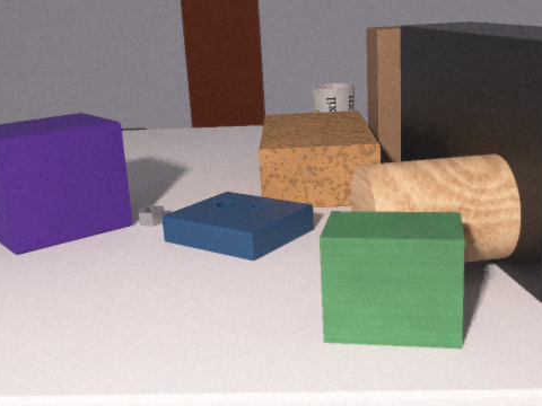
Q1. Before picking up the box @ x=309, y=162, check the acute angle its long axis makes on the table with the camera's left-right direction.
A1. 89 degrees

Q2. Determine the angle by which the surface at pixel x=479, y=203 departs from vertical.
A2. 23 degrees

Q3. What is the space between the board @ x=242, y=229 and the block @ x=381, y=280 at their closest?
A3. 7 cm

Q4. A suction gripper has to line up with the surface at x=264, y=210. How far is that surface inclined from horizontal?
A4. 1 degree

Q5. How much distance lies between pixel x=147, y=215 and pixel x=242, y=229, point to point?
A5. 9 cm

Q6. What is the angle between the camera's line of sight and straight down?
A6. 74 degrees

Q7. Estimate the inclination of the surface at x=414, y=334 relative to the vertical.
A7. 0 degrees

